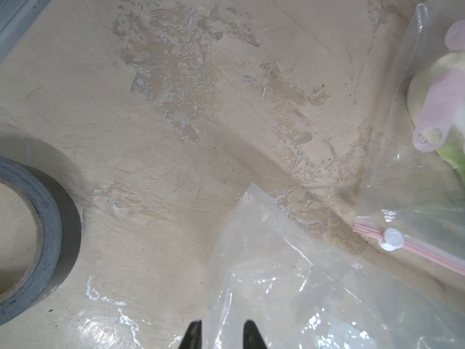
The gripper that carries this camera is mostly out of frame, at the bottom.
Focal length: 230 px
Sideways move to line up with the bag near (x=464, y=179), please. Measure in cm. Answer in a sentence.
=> To be in line with the bag near (x=464, y=179), the fingertips should slide 25.1 centimeters to the right.
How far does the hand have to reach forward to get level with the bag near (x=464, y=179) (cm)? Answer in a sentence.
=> Measured along the approach axis, the fingertips are short of the bag near (x=464, y=179) by 16.0 centimeters.
